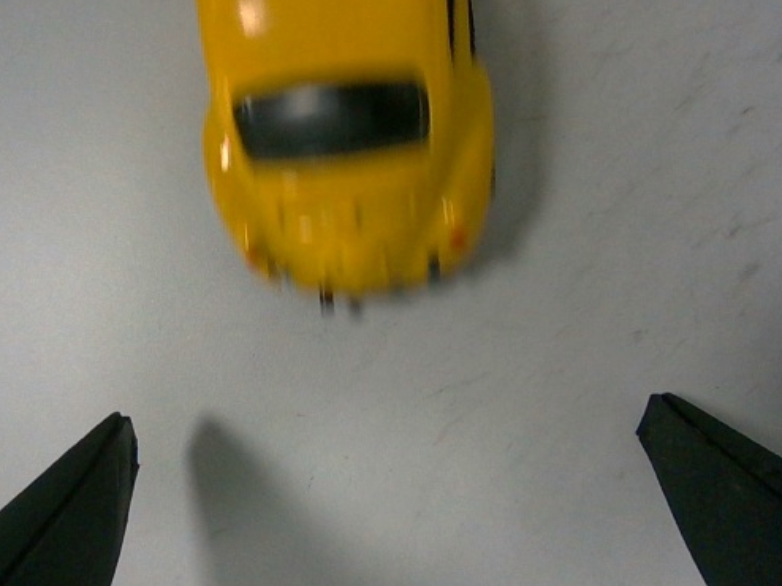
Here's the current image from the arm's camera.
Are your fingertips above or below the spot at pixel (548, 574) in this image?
above
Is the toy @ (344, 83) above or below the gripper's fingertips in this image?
above
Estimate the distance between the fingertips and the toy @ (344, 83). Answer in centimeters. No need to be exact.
5 centimeters
